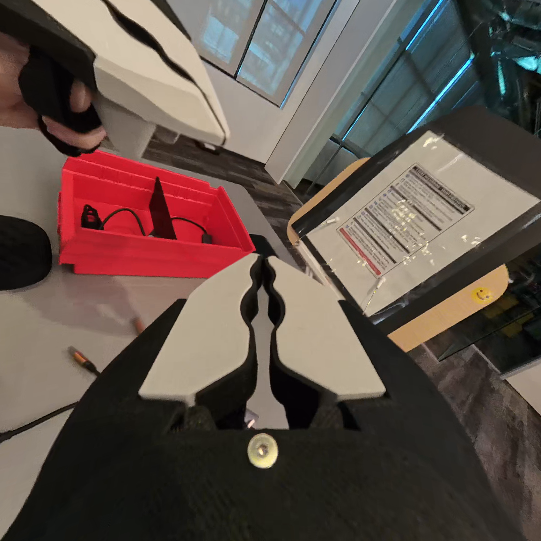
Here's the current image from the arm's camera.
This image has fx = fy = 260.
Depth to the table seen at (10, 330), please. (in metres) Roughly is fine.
Depth: 0.29 metres.
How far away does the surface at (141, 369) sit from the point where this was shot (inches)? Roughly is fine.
It's roughly 3 inches from the lens.
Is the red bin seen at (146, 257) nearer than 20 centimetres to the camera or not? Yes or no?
No
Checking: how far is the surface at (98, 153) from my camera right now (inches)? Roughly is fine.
17 inches.
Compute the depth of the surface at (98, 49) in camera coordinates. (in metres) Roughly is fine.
Approximately 0.10 metres.
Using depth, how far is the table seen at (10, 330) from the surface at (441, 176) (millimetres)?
My estimate is 644 millimetres.
